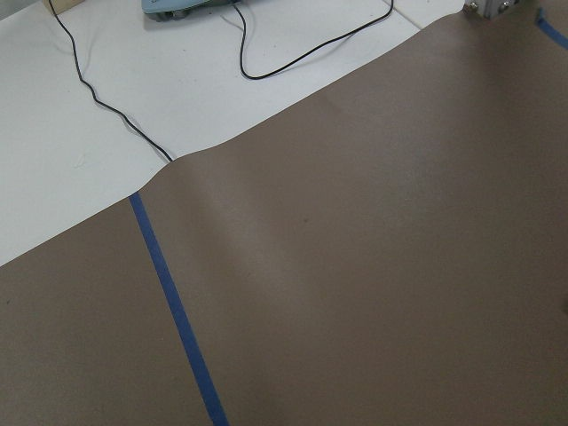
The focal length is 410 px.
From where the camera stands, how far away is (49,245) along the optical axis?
0.375m

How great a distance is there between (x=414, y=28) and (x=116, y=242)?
47.0 centimetres

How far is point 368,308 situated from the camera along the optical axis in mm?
285

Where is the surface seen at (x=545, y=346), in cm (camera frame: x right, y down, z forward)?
(15.9, 8.0, 25.1)

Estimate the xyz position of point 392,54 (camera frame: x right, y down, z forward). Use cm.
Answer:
(10.4, -15.5, 39.8)

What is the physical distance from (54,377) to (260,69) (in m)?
0.451

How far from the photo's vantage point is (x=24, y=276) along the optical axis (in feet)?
1.193

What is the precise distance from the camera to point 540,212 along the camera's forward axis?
292 mm

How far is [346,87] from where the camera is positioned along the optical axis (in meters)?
0.390

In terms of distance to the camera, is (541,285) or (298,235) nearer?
(541,285)

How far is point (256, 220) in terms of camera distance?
1.115 feet

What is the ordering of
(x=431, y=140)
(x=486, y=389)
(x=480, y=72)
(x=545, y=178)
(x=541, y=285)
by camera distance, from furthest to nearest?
(x=480, y=72), (x=431, y=140), (x=545, y=178), (x=541, y=285), (x=486, y=389)

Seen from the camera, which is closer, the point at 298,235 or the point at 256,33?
the point at 298,235

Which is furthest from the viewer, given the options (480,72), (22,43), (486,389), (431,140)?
(22,43)

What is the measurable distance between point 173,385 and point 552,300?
0.847 feet

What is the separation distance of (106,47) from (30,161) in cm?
23.7

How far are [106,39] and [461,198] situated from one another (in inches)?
25.64

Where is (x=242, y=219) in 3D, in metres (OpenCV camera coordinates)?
(-0.035, 0.003, 0.343)

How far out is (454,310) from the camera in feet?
0.894

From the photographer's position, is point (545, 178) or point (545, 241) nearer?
point (545, 241)

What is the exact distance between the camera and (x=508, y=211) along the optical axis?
297 millimetres

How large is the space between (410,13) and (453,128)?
1.035 ft

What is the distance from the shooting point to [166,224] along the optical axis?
357mm
